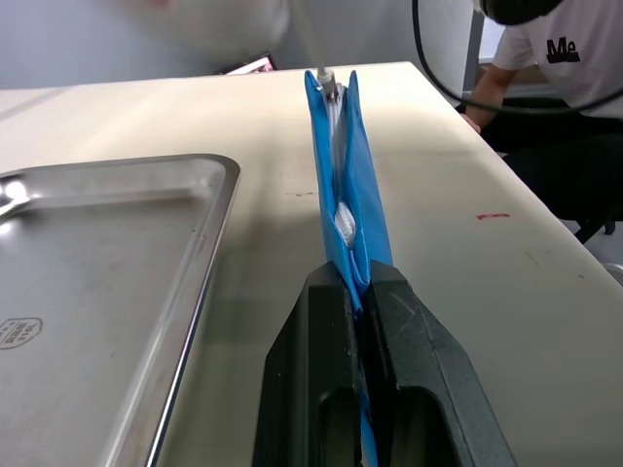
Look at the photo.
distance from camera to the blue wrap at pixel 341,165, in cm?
Estimated at 11.0 cm.
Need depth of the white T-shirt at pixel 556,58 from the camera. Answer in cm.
Maybe 83.0 cm.
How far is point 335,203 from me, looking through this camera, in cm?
9.8 cm, roughly.
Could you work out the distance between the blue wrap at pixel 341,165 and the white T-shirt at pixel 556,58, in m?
Around 0.962 m, point to point.
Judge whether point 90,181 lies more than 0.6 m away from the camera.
no
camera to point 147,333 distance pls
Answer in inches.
7.1 in.
